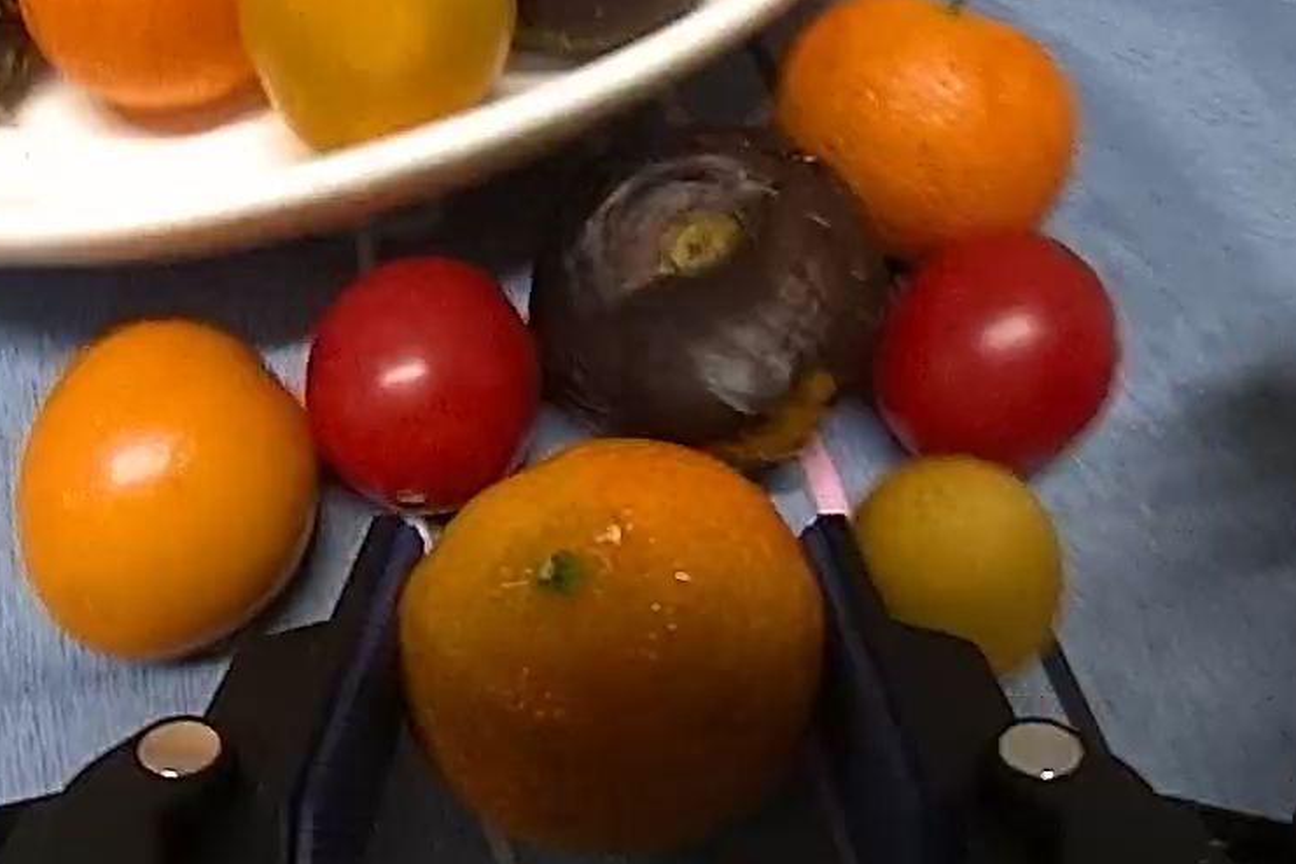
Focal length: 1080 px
### To list the red tomato seen at (994,357) after the orange fruit seen at (616,627) when naming things across the image from one edge to the other, which edge, right or left, do you begin at? Answer in JSON.
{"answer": "left"}

### If you stuck a marker halfway between the orange fruit seen at (616,627) and the red tomato seen at (994,357), which side of the marker would the red tomato seen at (994,357) be on, left or right? Answer in JSON.
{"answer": "right"}

